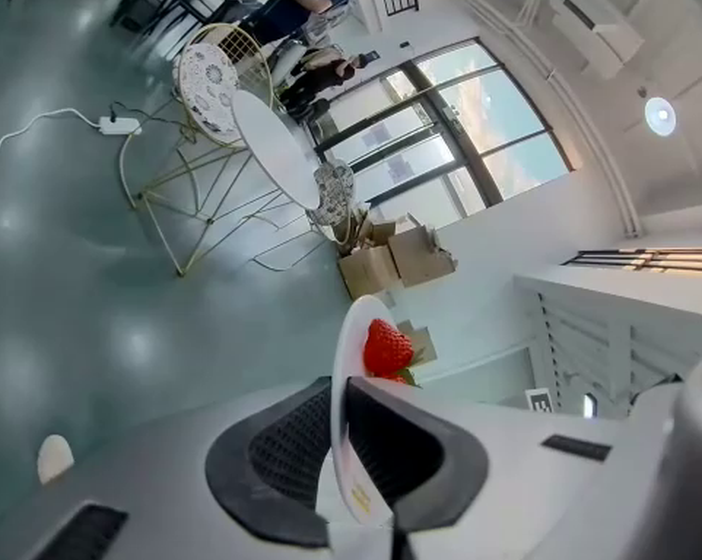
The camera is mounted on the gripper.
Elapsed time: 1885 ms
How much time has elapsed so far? 1885 ms
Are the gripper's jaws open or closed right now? The jaws are closed on the rim of a white plate.
Depth of the spot at (177, 349) from the viewer? Measure in m. 0.695 meters
which is nearer, the spot at (453, 393) or the strawberry at pixel (387, 347) the strawberry at pixel (387, 347)
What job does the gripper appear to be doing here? Holding a plate of strawberries
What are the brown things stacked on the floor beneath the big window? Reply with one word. Boxes
Estimate the true distance between the spot at (215, 105) and the strawberry at pixel (387, 347). Measure in m. 1.025 meters
